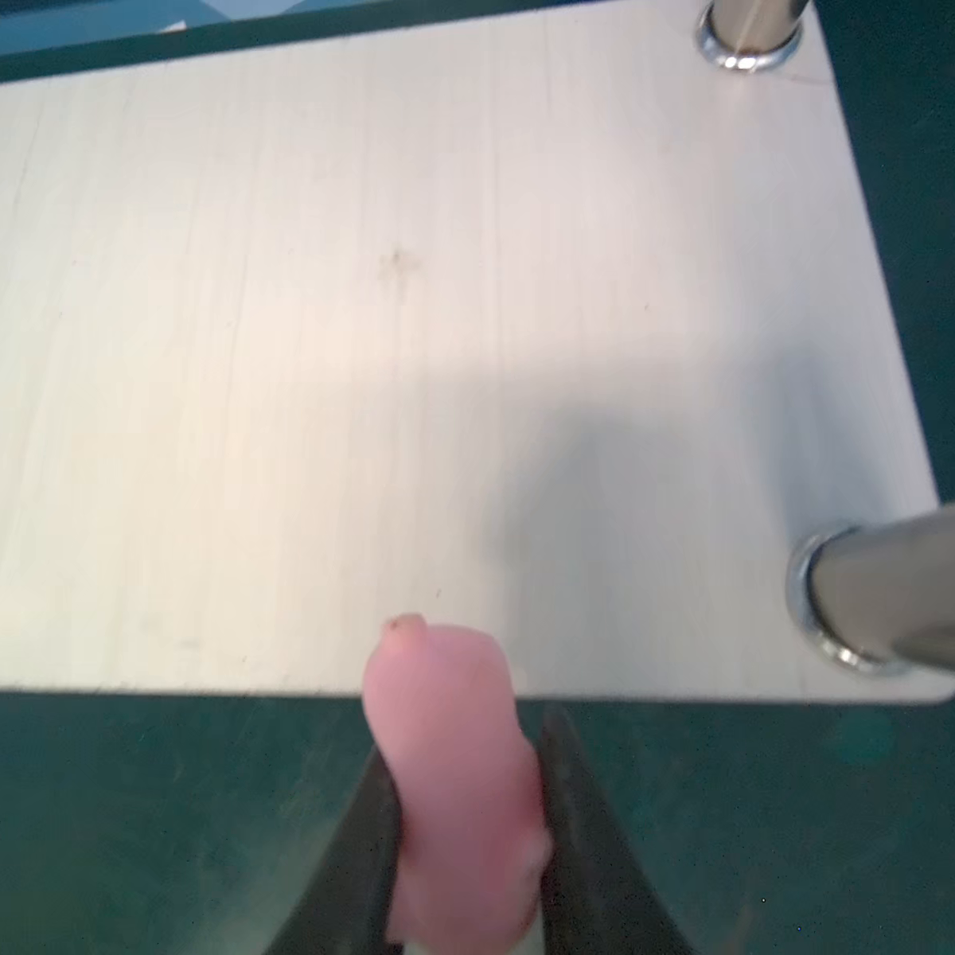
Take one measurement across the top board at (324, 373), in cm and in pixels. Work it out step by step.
True size: about 19.6 cm
Edges: (324, 40), (324, 692)
Apparent size = 692 - 40 = 652 px
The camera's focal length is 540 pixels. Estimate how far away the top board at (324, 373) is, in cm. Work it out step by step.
Depth = focal length * true size / apparent size = 540 * 19.6 / 652 = 16.2 cm
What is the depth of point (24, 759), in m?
0.196
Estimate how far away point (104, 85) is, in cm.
19.4
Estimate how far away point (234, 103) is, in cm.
18.4
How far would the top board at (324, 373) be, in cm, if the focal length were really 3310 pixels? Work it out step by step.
Depth = focal length * true size / apparent size = 3310 * 19.6 / 652 = 99.5 cm
